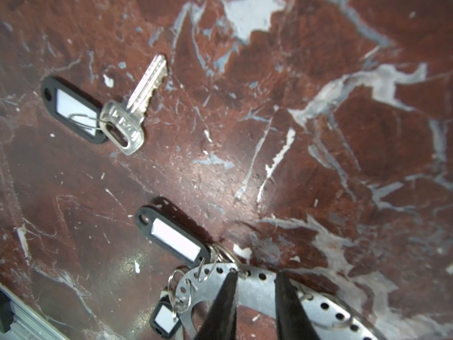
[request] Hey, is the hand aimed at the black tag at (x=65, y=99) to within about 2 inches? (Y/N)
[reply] N.
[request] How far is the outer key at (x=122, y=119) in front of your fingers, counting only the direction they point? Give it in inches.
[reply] 1.5 inches.
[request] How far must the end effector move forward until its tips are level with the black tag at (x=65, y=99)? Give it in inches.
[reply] 2.0 inches.
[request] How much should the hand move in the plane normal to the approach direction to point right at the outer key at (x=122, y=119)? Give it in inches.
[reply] Left by 2.6 inches, up by 2.6 inches.
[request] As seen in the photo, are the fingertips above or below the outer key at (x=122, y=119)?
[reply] Below.
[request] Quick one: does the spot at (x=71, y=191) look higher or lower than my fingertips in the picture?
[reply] Higher.
